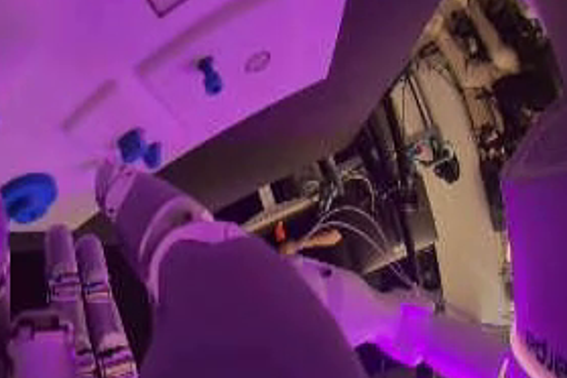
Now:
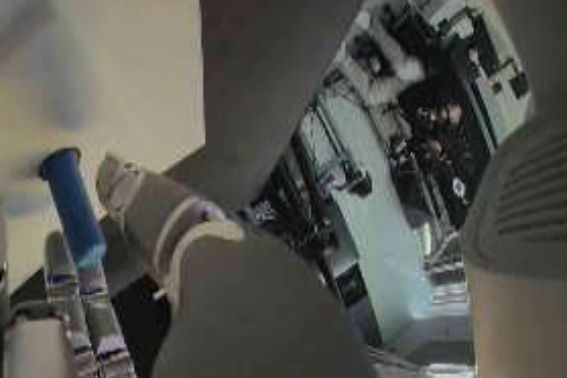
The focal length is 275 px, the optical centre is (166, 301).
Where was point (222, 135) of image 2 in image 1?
[338, 75]
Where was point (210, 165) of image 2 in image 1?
[324, 98]
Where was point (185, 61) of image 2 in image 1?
[332, 21]
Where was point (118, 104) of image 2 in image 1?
[295, 36]
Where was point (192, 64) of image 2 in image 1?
[335, 23]
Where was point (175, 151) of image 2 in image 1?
[309, 78]
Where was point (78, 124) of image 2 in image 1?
[274, 41]
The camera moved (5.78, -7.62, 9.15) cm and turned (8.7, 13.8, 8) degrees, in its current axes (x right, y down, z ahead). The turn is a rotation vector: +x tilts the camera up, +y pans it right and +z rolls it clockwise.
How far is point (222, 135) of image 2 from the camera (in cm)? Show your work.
Match in image 1: (338, 75)
Lens distortion: too large to triangulate
Depth by eye ≈ 22.4 cm
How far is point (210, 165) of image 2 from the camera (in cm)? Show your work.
Match in image 1: (324, 98)
Lens distortion: too large to triangulate
Depth by eye ≈ 27.4 cm
